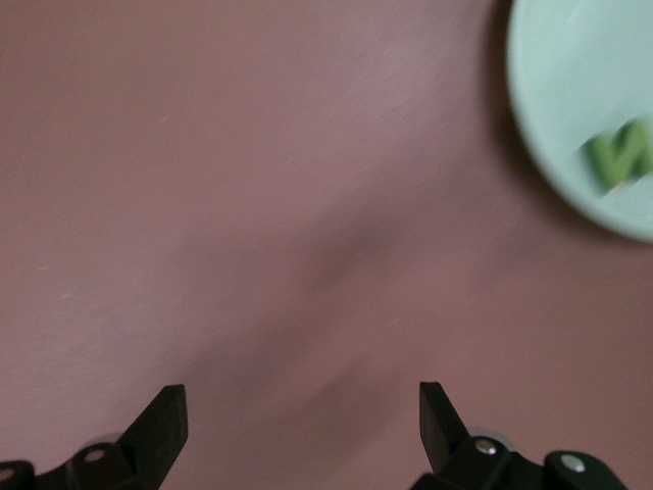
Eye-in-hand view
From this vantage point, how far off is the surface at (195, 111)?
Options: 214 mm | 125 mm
214 mm
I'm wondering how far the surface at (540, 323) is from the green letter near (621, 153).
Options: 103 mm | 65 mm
103 mm
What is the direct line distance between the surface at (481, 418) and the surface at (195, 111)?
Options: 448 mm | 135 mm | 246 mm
246 mm
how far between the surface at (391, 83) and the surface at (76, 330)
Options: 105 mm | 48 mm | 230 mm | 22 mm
230 mm
